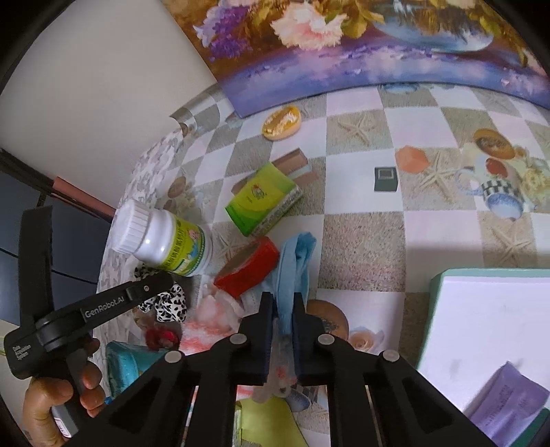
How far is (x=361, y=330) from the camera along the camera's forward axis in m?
0.131

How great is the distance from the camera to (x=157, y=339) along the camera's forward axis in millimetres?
182

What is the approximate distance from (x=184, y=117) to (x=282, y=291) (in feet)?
1.370

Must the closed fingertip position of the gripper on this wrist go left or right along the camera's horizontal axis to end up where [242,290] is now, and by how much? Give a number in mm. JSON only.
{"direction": "left", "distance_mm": 27}

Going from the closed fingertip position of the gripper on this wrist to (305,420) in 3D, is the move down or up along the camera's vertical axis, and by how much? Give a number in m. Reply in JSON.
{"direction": "down", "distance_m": 0.105}

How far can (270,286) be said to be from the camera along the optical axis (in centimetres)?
14.0

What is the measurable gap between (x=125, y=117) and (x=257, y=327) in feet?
2.136

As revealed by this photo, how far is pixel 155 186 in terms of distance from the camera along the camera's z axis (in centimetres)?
36.9

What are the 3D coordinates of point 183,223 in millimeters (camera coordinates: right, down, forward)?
(-95, -18, 194)

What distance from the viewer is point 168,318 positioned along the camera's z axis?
7.35 inches

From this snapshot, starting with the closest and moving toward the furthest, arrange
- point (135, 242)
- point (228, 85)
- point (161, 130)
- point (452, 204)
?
point (452, 204) → point (135, 242) → point (228, 85) → point (161, 130)

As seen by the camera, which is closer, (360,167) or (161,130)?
(360,167)

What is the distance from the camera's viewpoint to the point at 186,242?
0.619 ft

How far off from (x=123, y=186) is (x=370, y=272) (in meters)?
1.118

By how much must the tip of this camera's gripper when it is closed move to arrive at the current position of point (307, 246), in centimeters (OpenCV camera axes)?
(1.8, -3.4, 0.9)

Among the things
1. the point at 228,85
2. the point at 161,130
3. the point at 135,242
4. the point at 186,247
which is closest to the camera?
the point at 135,242

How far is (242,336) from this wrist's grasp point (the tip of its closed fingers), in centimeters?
5.2

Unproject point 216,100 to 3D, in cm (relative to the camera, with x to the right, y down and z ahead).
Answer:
(-11.2, -25.6, 30.7)

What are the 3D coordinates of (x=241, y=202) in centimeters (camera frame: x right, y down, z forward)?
(-3.4, -3.7, 19.1)

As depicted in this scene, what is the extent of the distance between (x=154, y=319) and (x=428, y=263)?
0.913 ft

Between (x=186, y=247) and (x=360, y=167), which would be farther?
(x=186, y=247)

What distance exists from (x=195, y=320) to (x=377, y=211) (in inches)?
6.34

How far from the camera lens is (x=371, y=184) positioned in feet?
0.520

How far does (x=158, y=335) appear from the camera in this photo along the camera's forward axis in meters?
0.184

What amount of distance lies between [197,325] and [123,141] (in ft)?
2.274

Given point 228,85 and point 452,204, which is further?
point 228,85

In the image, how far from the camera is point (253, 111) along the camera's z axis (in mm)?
268
